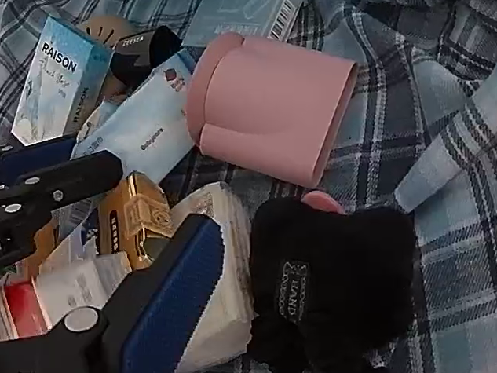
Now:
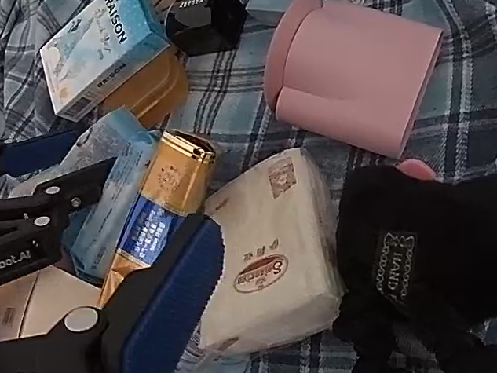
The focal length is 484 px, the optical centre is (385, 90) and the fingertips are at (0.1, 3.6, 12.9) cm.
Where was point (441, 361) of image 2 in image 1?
out of view
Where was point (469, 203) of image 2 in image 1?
[357, 235]
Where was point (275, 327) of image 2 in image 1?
[200, 350]
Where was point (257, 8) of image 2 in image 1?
[191, 44]
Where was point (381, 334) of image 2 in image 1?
[292, 355]
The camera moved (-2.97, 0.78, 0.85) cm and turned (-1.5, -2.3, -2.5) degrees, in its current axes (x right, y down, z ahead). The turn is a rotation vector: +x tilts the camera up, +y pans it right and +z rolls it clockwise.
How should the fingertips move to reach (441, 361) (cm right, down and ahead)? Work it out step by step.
In image 1: out of view, so can't triangulate
Depth by eye ≈ 12.2 cm
Right of the camera ≈ 1.6 cm
Down from the camera ≈ 7.7 cm
Offset = (right, down, depth) - fingertips = (1.6, 7.7, 12.2) - (0.1, 3.6, 12.9) = (1.5, 4.1, -0.7) cm
If I closed now, would that point be between the fingertips? no
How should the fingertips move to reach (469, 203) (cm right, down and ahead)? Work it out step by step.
In image 1: (357, 235)
Lens distortion: small
With the camera's turn undone = (357, 235) rotated by (1.5, 2.3, 2.5) degrees = (371, 220)
Shift in x = 371 - 469 = -98 px
Pixels from centre = 371 - 385 = -14 px
Depth = (focal length · move right - pixels from centre · move ahead) / shift = (484 · (-2.97) - (-14) · 0.85) / (-98) = (-1437.48 - (-11.9)) / (-98) = -1425.58 / (-98) = 14.5 cm
Right of the camera = (x - centre x) · depth / focal length = (469 - 385) · 14.5 / 484 = 2.5 cm
Down from the camera = (y - centre y) · depth / focal length = (203 - 90) · 14.5 / 484 = 3.4 cm
Offset = (right, down, depth) - fingertips = (2.5, 3.4, 14.5) - (0.1, 3.6, 12.9) = (2.4, -0.2, 1.6) cm
If I closed now, would that point be between the fingertips? no
